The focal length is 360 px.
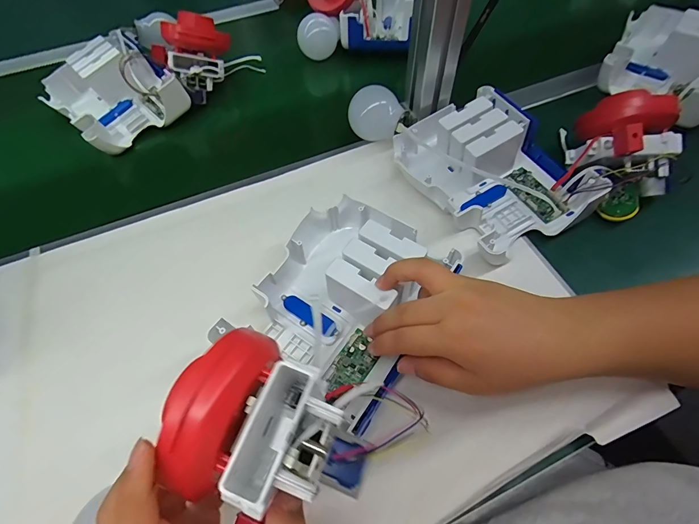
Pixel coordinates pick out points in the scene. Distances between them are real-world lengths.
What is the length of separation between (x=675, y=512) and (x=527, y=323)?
11.4cm

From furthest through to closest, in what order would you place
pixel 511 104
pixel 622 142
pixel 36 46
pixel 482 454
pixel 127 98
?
pixel 36 46 > pixel 127 98 > pixel 511 104 > pixel 622 142 > pixel 482 454

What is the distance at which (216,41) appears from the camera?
1.608ft

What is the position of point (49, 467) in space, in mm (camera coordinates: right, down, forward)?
(-253, 174, 307)

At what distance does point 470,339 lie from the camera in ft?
0.734

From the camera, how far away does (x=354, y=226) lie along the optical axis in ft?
1.204

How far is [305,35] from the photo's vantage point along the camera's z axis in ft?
1.773

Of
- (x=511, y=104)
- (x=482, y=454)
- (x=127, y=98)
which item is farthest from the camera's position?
(x=127, y=98)

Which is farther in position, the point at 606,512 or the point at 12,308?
the point at 12,308

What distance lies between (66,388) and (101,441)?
0.189ft

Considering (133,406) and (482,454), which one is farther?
(133,406)

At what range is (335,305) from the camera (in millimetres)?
326

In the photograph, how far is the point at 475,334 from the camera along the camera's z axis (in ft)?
0.735

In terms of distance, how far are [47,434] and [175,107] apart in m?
0.392

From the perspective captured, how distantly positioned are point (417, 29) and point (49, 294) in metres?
0.461

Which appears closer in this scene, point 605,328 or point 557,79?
point 605,328

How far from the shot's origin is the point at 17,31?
1.603m

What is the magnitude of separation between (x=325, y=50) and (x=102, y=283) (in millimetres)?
448

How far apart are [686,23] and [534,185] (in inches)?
14.00

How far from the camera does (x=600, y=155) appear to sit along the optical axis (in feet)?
1.192

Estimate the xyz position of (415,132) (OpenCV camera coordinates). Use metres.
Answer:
(0.075, -0.148, 0.414)

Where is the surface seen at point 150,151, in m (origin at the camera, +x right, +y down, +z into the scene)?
(-0.271, -0.151, 0.495)

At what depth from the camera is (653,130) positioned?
0.357 m
